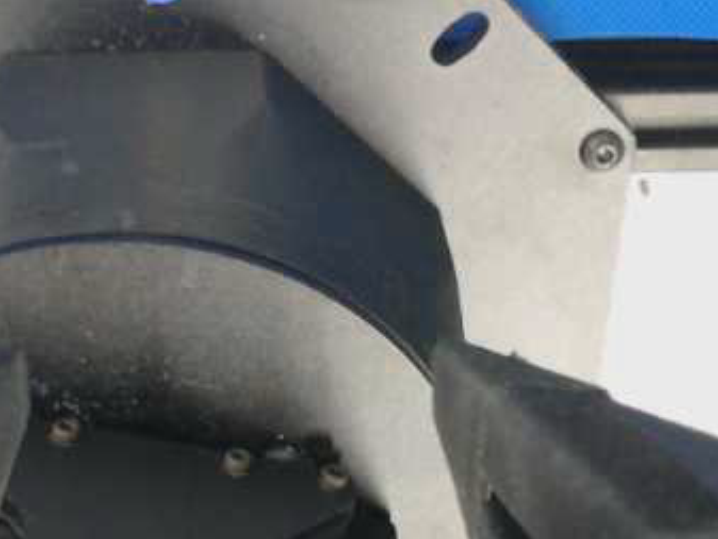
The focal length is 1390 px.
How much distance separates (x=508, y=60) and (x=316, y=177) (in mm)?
52

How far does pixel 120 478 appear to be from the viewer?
0.20 meters

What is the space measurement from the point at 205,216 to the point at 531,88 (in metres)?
0.09

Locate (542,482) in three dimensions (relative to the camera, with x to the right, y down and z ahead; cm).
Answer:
(1.6, 1.9, 12.3)

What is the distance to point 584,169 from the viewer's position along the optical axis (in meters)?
0.28

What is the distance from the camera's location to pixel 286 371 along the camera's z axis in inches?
8.37

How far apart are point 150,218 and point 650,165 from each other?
0.13 metres

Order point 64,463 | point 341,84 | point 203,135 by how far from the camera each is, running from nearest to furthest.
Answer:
point 64,463 < point 203,135 < point 341,84

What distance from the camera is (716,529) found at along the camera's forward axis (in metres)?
0.10

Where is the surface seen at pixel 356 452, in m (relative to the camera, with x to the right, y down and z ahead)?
(0.000, 0.029, 0.221)

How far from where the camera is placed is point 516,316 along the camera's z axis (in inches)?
11.55

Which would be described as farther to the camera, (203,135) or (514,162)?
(514,162)

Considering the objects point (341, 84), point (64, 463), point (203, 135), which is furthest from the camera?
point (341, 84)

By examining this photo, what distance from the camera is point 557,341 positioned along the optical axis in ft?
0.97

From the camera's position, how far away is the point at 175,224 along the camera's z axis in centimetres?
20.4

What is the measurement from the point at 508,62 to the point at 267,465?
9.7cm

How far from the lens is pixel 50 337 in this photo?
0.20 m

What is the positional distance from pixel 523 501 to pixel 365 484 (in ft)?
0.31

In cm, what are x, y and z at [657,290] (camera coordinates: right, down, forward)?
(6.6, 0.5, 31.5)

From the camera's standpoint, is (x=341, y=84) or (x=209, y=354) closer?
(x=209, y=354)

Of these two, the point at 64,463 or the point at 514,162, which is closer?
the point at 64,463

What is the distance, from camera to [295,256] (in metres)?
0.21

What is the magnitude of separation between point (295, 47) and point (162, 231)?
0.07 meters
